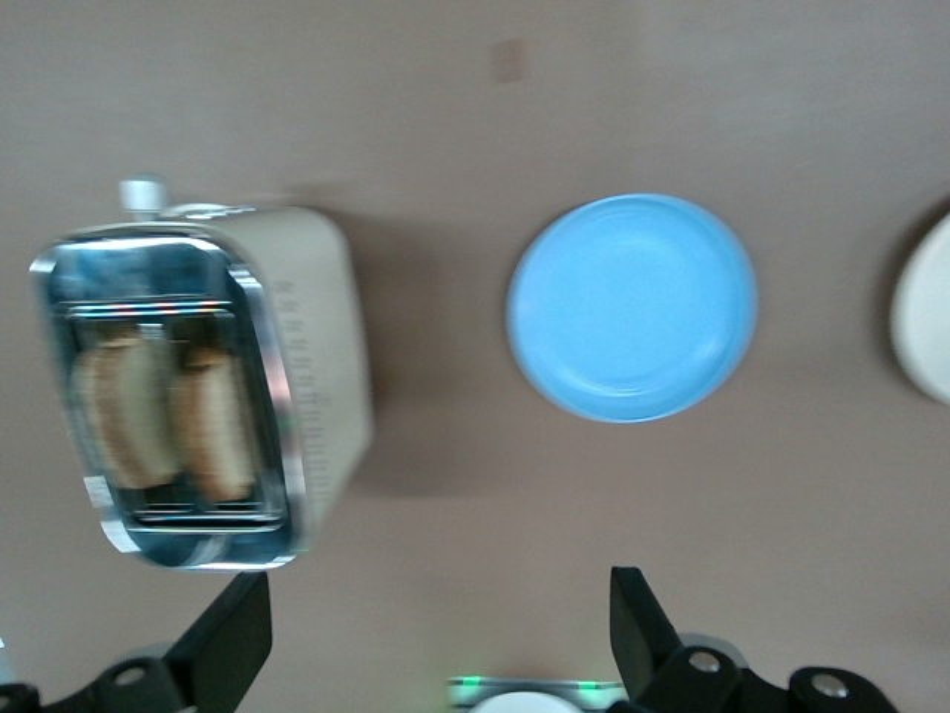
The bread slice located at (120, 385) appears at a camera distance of thirteen inches.
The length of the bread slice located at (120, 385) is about four inches.
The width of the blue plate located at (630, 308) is eight inches.
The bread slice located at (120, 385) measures two inches across.
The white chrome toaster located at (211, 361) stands nine inches high.
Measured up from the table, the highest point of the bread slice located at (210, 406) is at eight inches.
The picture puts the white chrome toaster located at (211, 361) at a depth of fourteen inches.
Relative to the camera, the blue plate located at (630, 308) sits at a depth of twenty inches.
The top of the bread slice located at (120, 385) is nine inches above the table.
